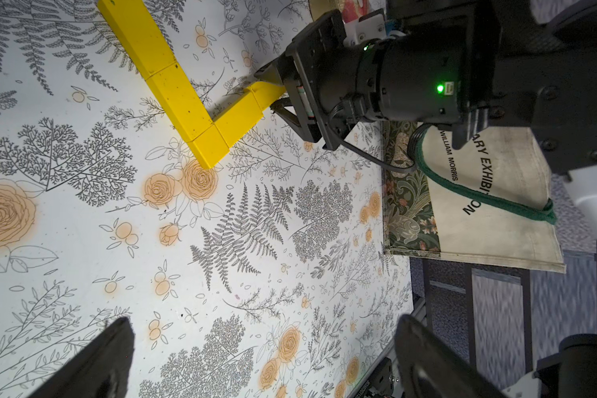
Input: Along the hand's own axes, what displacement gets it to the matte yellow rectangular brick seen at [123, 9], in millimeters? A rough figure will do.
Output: Left 106 millimeters; up 102 millimeters; forward 178 millimeters
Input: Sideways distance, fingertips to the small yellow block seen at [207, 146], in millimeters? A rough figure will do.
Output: Left 50 millimeters
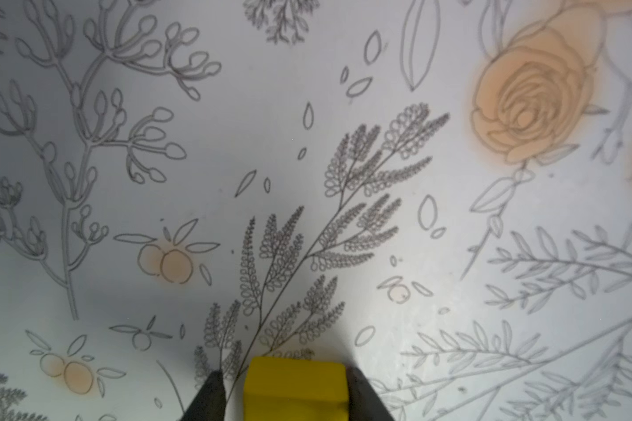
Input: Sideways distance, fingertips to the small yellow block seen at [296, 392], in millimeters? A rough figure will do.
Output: Right 4 millimeters
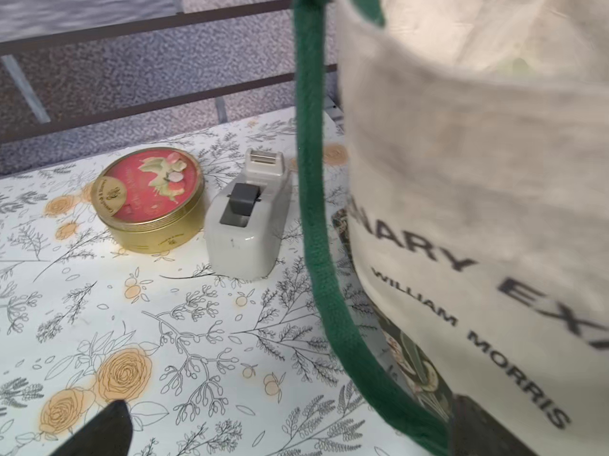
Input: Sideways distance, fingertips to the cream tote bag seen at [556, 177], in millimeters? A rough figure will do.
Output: Right 52 millimeters
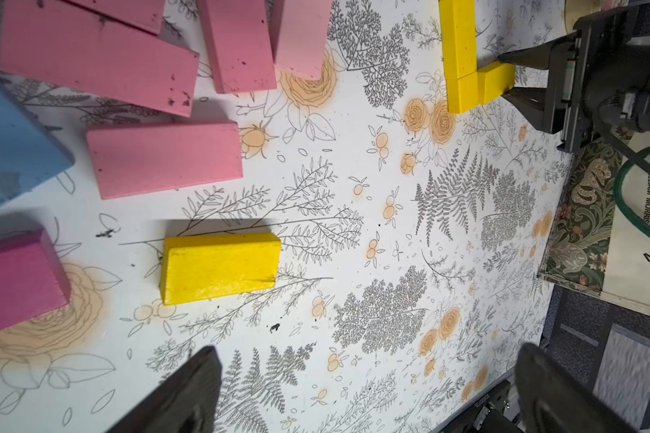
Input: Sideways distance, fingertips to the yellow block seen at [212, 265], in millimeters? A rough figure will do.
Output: Left 83 millimeters
